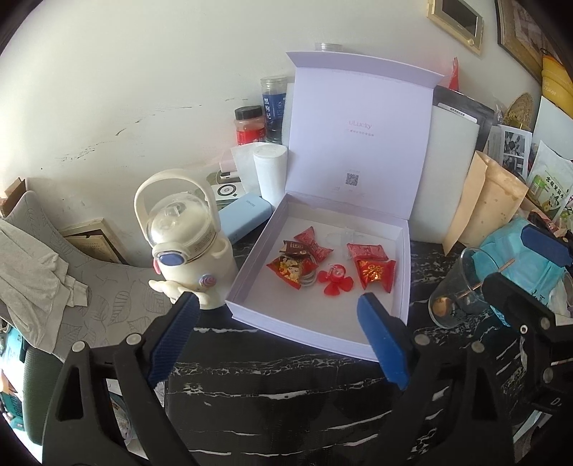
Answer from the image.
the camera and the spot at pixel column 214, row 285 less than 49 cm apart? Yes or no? Yes
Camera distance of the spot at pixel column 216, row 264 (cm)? 23.5
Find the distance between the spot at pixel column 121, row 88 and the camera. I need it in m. 0.340
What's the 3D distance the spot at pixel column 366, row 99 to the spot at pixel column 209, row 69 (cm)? 33.2
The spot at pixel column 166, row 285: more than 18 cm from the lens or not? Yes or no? Yes
